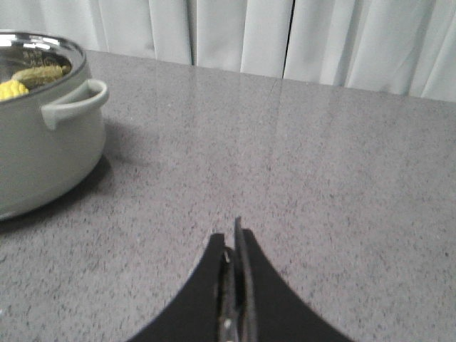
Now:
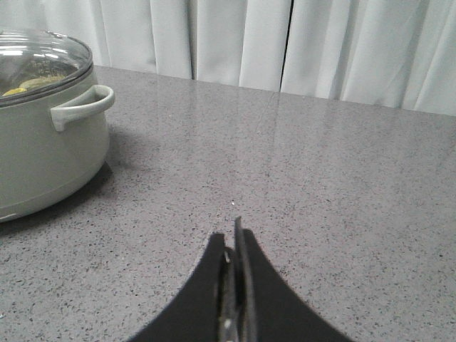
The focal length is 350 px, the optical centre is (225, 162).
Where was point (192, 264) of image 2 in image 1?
[192, 264]
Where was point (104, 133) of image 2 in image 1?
[100, 128]
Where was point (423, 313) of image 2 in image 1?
[427, 315]
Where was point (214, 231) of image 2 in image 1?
[213, 230]
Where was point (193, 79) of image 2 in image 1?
[193, 65]
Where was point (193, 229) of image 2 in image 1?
[192, 227]
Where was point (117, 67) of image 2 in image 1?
[116, 53]
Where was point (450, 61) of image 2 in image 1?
out of view
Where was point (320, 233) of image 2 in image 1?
[323, 231]
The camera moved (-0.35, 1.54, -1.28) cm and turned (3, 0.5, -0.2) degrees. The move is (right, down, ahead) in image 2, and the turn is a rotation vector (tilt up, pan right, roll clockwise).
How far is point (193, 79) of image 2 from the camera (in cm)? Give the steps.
Same point in image 1: (193, 65)
Lens distortion: small
With the camera's turn undone = (193, 65) rotated by (-3, -0.5, 0.2) degrees = (191, 84)
Parallax in y = 84 − 79 = 5 px, too small to triangulate
Depth ≈ 80.0 cm
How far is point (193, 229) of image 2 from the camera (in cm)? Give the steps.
Same point in image 1: (192, 227)
Lens distortion: small
With the camera's turn undone = (192, 227) rotated by (-3, -0.5, 0.2) degrees = (188, 246)
Parallax in y = 246 − 229 = 17 px
Pixels from centre = 246 − 162 = 84 px
Depth = (focal length × move down − pixels from centre × move ahead) / parallax = (350 × 1.54 − 84 × (-1.28)) / 17 = (539 − (-107.52)) / 17 = 646.52 / 17 = 38.0 cm
